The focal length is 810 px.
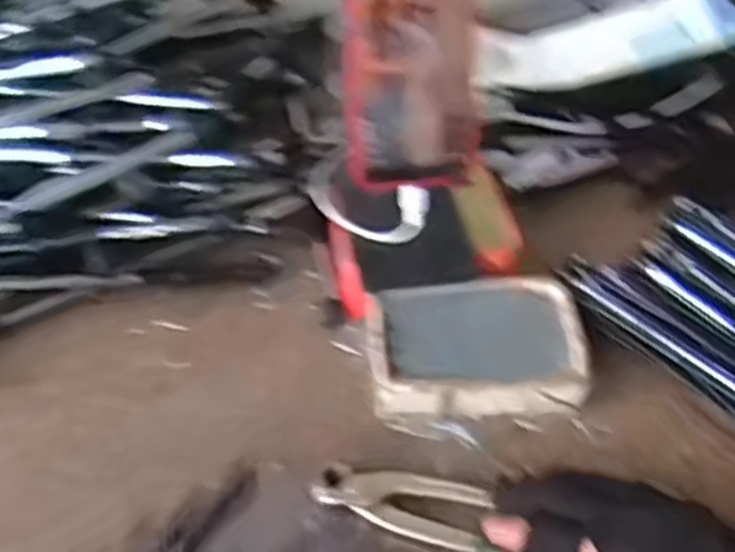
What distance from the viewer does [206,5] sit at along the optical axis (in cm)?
75.7

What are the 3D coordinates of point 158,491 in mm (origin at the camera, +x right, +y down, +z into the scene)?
(-120, 123, 476)

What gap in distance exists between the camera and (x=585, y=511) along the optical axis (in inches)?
16.16

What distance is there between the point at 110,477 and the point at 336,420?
135mm

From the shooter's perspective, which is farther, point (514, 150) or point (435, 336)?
point (514, 150)

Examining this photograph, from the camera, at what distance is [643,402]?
0.514 meters

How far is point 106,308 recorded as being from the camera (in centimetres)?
57.4

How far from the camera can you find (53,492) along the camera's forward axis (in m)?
0.477

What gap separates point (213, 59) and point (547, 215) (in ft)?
0.929

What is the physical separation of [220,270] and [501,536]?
0.275 m

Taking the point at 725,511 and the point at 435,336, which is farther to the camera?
the point at 435,336

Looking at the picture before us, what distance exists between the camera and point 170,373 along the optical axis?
53.4 centimetres

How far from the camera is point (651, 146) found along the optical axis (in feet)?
2.270

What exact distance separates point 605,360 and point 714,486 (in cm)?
10.0

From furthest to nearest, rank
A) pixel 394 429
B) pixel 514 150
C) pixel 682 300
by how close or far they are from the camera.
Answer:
1. pixel 514 150
2. pixel 682 300
3. pixel 394 429

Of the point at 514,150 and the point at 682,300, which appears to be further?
the point at 514,150

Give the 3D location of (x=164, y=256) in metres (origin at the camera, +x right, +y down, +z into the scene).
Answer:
(-0.141, -0.013, 0.574)

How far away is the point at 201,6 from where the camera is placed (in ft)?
2.481

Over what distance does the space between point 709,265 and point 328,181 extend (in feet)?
0.909

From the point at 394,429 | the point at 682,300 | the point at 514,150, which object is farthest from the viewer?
the point at 514,150

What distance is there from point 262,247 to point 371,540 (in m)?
0.233

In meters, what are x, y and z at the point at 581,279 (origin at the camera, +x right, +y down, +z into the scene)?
(0.146, 0.002, 0.548)

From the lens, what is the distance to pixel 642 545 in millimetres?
390
